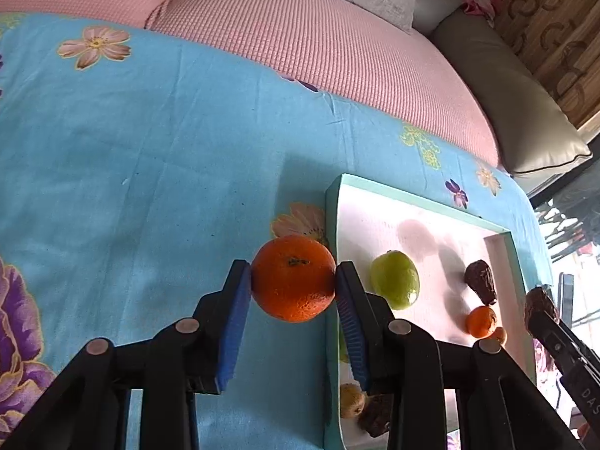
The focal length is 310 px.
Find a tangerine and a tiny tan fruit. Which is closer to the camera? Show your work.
Tangerine: at (294, 267), depth ≈ 11.9 cm
Tiny tan fruit: at (352, 397), depth ≈ 16.8 cm
Depths: 11.9 < 16.8
Closer to the camera: tangerine
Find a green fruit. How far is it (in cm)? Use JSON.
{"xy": [393, 274], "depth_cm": 22.3}
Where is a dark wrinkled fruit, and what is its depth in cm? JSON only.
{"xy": [479, 276], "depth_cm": 27.6}
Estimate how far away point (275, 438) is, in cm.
15.4
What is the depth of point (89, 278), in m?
0.163
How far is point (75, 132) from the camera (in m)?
0.209
